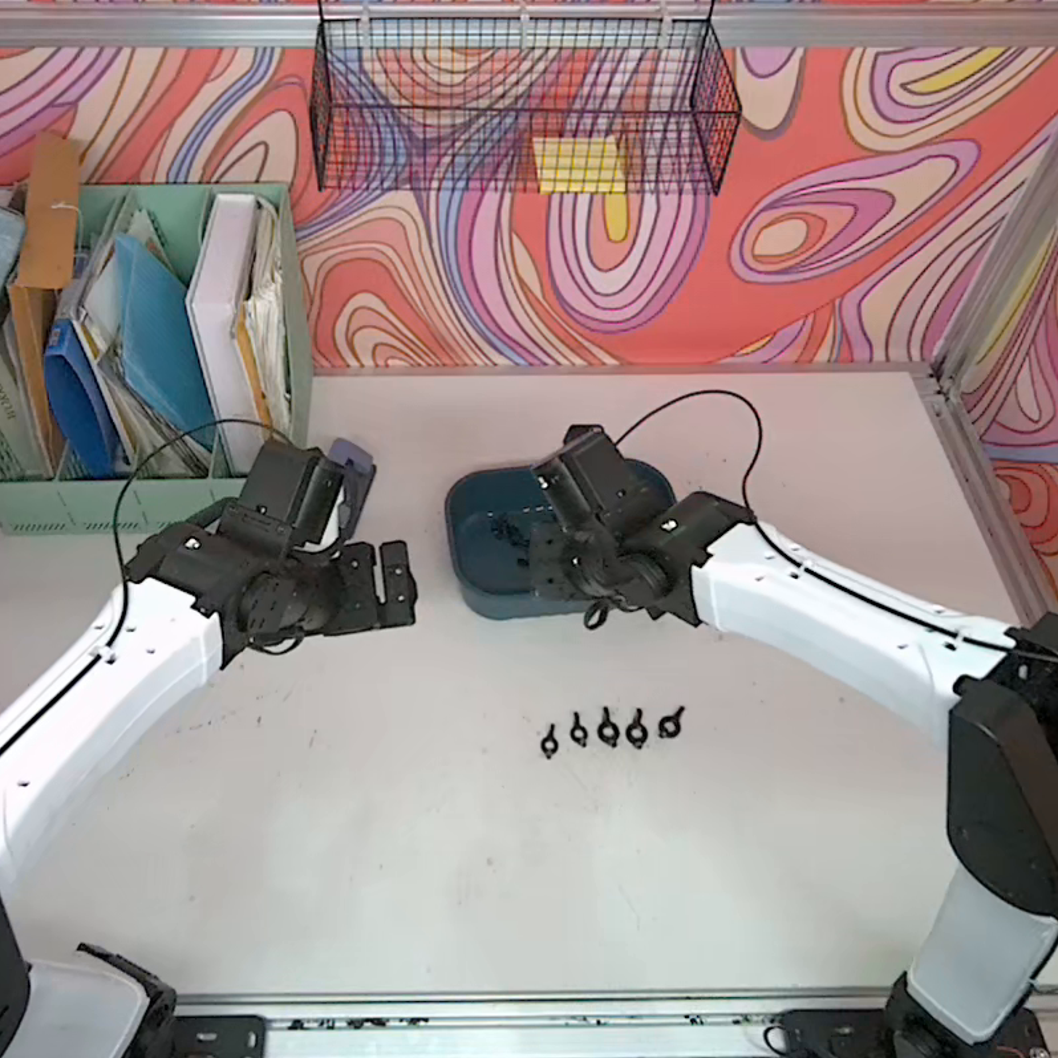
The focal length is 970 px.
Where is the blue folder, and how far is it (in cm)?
(166, 376), 97.9 cm
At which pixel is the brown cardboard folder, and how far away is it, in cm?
(49, 227), 89.9 cm
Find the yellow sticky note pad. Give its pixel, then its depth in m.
(568, 171), 0.844 m
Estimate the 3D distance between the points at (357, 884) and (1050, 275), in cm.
96.9
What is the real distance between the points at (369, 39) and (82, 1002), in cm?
79.6
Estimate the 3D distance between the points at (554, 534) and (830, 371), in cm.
64.8
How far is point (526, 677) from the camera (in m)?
0.971
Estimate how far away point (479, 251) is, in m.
1.141
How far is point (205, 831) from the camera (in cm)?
87.7
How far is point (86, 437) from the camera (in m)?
1.023
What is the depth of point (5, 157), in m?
1.025
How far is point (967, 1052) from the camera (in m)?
0.634
